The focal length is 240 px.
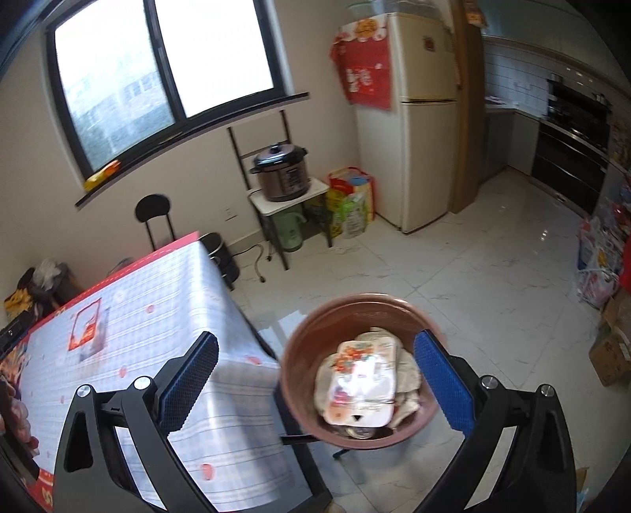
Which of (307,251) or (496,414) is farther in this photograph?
(307,251)

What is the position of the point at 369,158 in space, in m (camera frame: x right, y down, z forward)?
(0.368, -0.696, 1.480)

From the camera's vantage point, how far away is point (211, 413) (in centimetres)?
24.5

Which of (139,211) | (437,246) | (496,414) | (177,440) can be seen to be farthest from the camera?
(437,246)

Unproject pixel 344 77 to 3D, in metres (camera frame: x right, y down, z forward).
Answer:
(0.190, -1.164, 1.197)

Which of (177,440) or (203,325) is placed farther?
(203,325)

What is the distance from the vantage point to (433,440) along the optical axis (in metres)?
0.682

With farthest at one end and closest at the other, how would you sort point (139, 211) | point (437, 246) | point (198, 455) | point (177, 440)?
1. point (437, 246)
2. point (139, 211)
3. point (177, 440)
4. point (198, 455)

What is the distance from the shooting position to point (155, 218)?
1254 mm

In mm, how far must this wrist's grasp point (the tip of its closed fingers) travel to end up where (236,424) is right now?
232

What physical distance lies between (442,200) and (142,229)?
2.012 meters

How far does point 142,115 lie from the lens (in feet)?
3.175

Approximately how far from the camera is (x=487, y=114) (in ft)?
4.319

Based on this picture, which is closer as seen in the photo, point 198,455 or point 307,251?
point 198,455

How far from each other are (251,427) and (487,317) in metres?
1.232

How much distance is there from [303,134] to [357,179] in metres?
0.479

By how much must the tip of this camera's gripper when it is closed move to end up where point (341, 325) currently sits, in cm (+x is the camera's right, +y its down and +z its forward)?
(4.9, 7.8, 30.4)

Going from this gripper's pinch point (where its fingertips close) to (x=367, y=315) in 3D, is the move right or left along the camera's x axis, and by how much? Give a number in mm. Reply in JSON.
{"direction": "right", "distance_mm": 97}

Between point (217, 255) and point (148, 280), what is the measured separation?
2.802 feet

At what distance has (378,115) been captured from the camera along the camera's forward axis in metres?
1.171

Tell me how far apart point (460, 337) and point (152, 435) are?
48.78 inches

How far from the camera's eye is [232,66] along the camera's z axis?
3.531ft

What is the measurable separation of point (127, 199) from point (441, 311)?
6.097 ft

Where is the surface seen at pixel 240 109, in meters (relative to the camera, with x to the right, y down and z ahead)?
(-0.461, -0.964, 1.253)

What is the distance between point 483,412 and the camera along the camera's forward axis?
0.049 m

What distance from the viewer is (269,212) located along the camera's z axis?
3.972ft

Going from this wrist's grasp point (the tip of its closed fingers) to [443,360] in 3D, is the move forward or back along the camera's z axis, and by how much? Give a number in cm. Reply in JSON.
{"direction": "back", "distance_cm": 4.8}
